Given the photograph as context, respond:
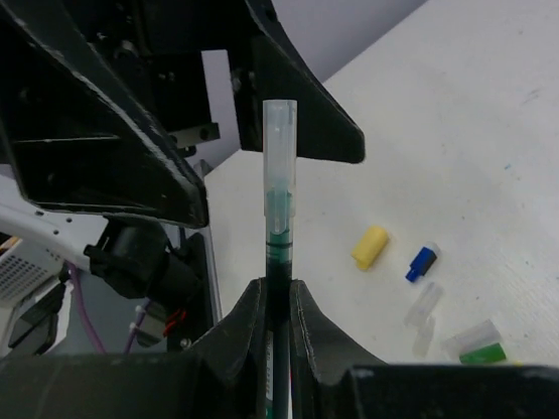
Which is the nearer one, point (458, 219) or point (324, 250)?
point (458, 219)

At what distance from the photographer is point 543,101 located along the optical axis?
38.7 cm

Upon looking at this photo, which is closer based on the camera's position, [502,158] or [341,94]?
[502,158]

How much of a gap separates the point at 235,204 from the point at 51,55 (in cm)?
50.0

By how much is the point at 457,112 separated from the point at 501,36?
0.12 m

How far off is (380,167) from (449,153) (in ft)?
0.26

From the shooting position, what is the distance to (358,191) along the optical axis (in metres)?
0.47

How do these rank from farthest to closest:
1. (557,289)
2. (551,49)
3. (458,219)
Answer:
(551,49) > (458,219) > (557,289)

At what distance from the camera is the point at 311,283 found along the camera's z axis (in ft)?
1.41

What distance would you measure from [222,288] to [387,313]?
0.24 m

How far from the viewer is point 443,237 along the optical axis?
14.42 inches

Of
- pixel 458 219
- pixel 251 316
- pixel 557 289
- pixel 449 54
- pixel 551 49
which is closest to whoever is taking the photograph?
pixel 251 316

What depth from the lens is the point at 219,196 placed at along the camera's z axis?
25.63 inches

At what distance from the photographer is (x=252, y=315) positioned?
0.10m

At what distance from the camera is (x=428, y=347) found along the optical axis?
31.6 centimetres

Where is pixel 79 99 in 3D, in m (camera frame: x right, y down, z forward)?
(-0.061, -0.033, 0.120)

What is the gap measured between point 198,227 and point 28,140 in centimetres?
7.4

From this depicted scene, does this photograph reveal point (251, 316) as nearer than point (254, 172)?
Yes

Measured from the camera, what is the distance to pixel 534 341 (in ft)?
0.91

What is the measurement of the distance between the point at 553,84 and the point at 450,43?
16.9cm

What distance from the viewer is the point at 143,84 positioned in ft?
0.56

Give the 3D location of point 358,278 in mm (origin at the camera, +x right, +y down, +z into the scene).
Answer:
(79, 70, 397)

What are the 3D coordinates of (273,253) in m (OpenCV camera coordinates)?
(-0.002, 0.016, 0.141)
